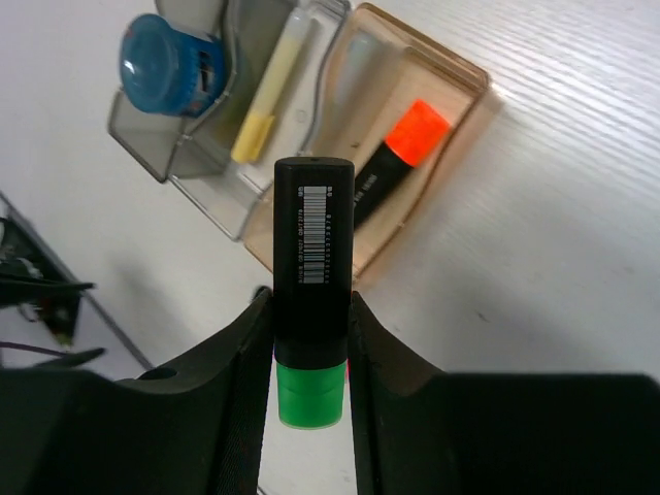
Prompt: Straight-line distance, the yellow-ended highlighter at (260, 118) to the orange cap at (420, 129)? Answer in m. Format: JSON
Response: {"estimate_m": 0.12}

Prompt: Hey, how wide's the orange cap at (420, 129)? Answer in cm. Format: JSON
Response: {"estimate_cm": 3}

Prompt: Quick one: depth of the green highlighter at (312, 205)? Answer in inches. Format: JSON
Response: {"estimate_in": 5}

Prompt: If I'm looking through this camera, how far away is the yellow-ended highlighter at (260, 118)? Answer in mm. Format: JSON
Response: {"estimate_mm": 300}

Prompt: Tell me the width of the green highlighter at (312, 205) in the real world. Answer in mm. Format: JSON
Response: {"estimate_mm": 26}

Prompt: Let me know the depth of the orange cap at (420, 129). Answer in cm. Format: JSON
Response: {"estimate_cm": 24}

